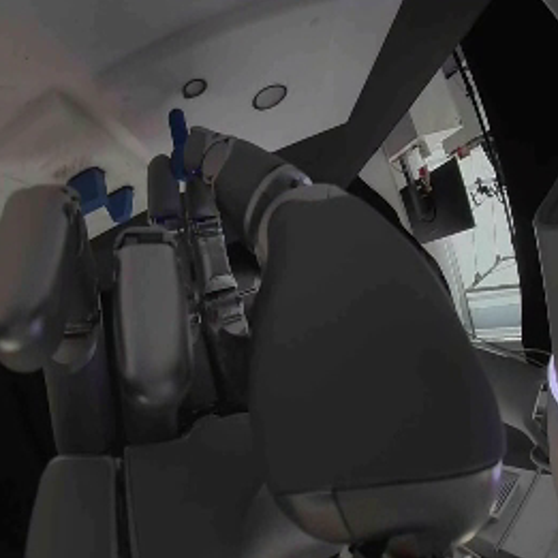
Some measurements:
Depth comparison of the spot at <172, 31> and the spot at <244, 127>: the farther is the spot at <244, 127>.
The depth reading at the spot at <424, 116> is one hundred thirty-six centimetres.
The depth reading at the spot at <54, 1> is six centimetres.
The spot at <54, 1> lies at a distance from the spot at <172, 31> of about five centimetres.
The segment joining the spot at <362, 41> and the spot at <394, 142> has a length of one hundred fifty-two centimetres.
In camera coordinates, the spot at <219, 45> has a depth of ten centimetres.
